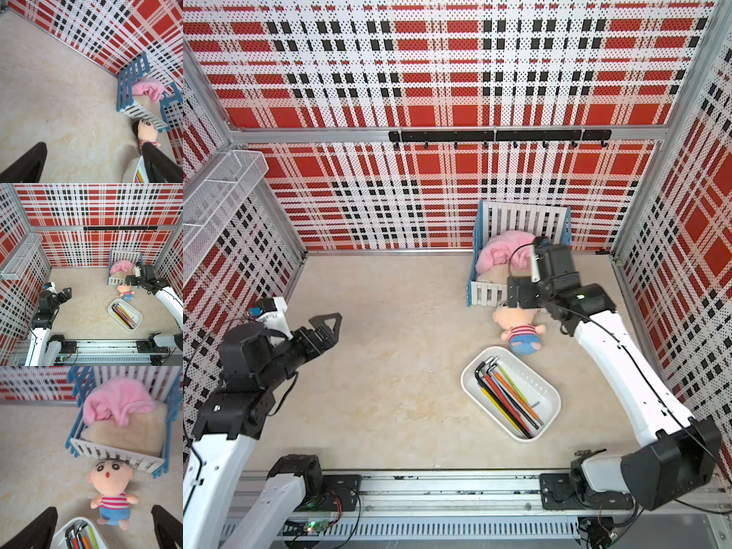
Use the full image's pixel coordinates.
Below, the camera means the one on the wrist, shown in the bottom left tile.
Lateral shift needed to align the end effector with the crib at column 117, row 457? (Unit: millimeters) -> Just about 47 millimeters to the right.
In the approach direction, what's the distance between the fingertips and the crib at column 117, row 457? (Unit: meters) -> Something like 0.227 meters.
